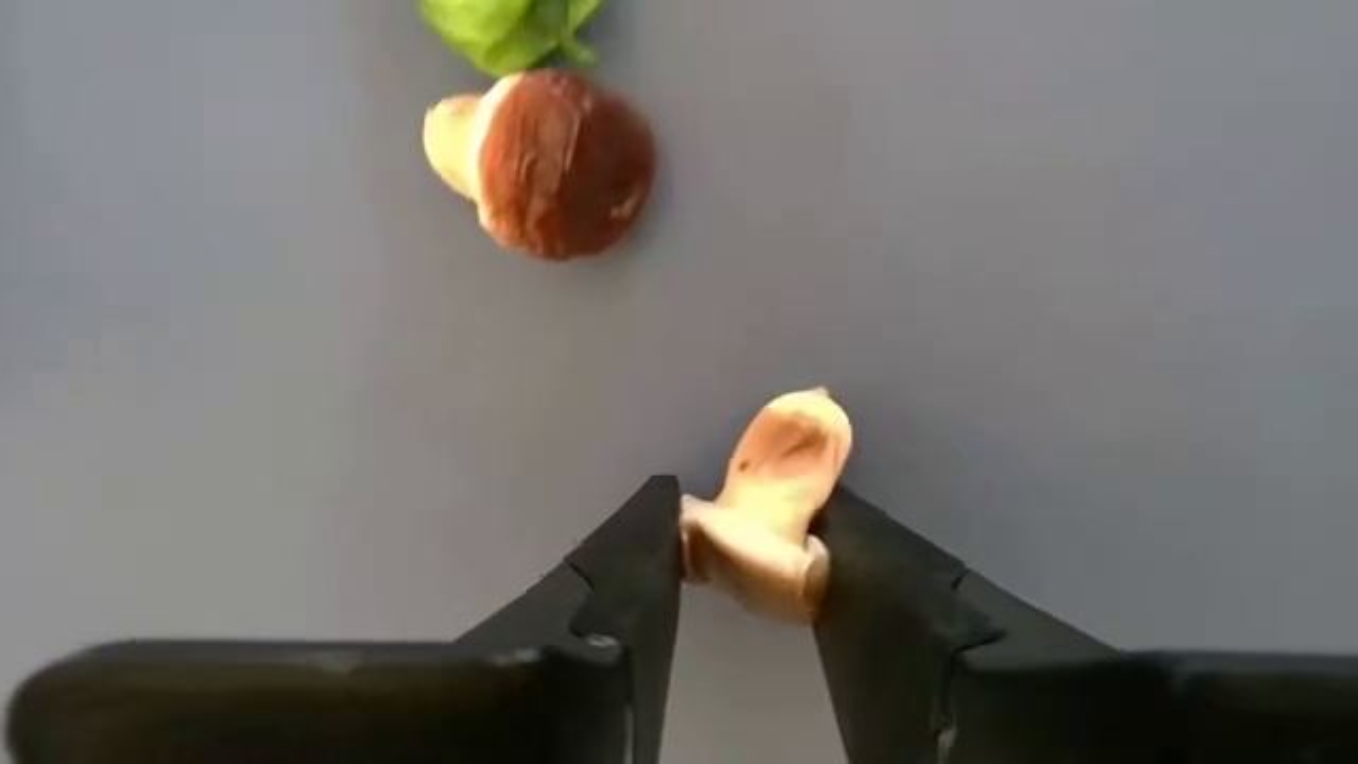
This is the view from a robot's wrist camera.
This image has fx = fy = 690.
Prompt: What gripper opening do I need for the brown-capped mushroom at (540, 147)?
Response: 2.5 centimeters

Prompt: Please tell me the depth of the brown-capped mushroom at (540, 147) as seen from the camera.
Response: 8.9 centimeters

